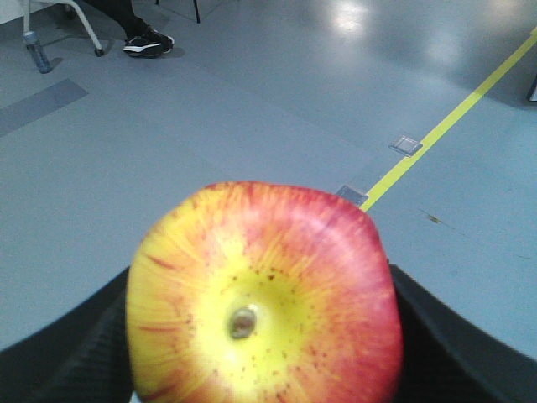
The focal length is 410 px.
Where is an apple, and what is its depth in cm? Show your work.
Position in the image: (262, 295)
Edge pixels: (127, 292), (393, 292)
Span in the image = 393 - 127 = 266 px
Actual span ≈ 6.2 cm
Depth = focal length * actual span / span in the image = 410 * 6.2 / 266 = 9.6 cm
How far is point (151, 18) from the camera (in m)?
2.935
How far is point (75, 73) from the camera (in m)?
2.451
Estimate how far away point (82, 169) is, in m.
1.880
